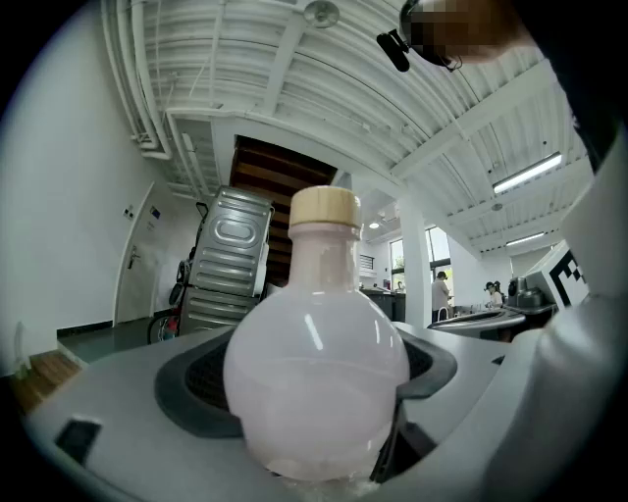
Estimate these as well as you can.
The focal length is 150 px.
[request] So how far away from us is the bottle at column 319, row 373 in this picture, in meters? Format: JSON
[reply] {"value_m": 0.06}
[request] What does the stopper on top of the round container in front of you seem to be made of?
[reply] Light-coloured wood
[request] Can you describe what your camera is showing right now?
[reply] A fisheye view shows a round container with a narrow neck up close, inside a bright white room with exposed ceiling beams and pipes, with people in the background.
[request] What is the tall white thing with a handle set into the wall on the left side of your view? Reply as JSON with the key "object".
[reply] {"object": "door"}
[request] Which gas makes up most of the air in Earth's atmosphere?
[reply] Nitrogen
